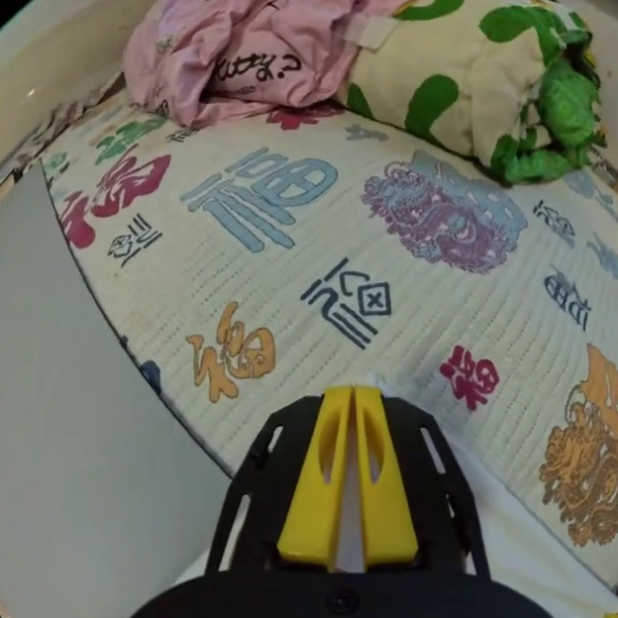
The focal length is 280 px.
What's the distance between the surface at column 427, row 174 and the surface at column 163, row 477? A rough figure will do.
20 inches.

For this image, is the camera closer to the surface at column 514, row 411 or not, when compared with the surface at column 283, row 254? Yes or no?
Yes.

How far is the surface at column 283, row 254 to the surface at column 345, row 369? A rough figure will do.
6 inches.

